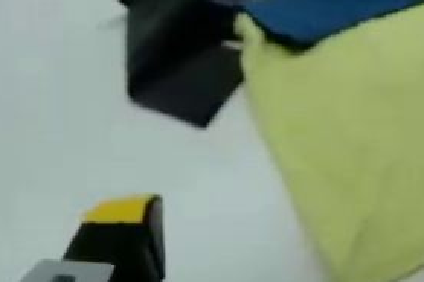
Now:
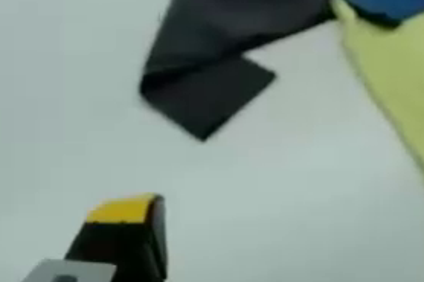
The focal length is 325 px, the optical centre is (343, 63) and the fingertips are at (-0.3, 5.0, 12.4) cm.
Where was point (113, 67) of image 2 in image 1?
[101, 67]
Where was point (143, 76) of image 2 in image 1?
[129, 74]
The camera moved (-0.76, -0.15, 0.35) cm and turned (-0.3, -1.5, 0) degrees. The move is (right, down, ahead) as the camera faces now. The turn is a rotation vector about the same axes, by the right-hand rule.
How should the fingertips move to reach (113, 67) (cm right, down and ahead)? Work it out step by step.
Same point in image 1: (101, 67)
Lens distortion: too large to triangulate
Depth by eye ≈ 25.2 cm
Right of the camera ≈ -21.8 cm
Down from the camera ≈ 0.4 cm
Offset = (right, down, depth) − fingertips = (-21.8, 0.4, 25.2) − (-0.3, 5.0, 12.4) = (-21.5, -4.6, 12.8) cm
Would closing now pinch that exact spot? no
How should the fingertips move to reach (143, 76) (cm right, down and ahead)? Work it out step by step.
Same point in image 1: (129, 74)
Lens distortion: too large to triangulate
Depth by eye ≈ 23.9 cm
Right of the camera ≈ -17.0 cm
Down from the camera ≈ 1.1 cm
Offset = (right, down, depth) − fingertips = (-17.0, 1.1, 23.9) − (-0.3, 5.0, 12.4) = (-16.7, -3.9, 11.5) cm
Would closing now pinch that exact spot? no
